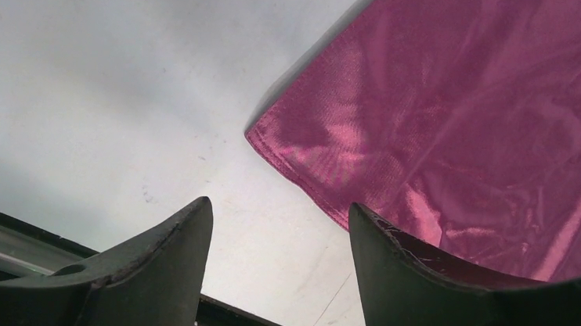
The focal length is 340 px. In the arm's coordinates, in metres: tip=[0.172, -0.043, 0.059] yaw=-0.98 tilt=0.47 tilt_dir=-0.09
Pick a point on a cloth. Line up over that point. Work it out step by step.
Cloth: at (439, 123)
Where the gripper would land: (250, 157)
Gap right in the picture ≈ 0.129 m
Gap up in the picture ≈ 0.005 m
Picture right, in the arm's axes = (cos(yaw), sin(yaw)) = (cos(-0.98), sin(-0.98)) = (0.557, -0.830)
Picture up, in the arm's axes = (-sin(yaw), cos(yaw)) = (0.830, 0.557)
Move = gap right * picture right + gap up * picture up = 0.129 * (0.557, -0.830) + 0.005 * (0.830, 0.557) = (0.076, -0.104) m
Goal = tip + move = (0.172, -0.043) + (0.076, -0.104) = (0.248, -0.147) m
Distance to move = sqrt(0.076^2 + (-0.104)^2) = 0.129 m
Lined up already (within 0.02 m)? 0.129 >= 0.02, so no
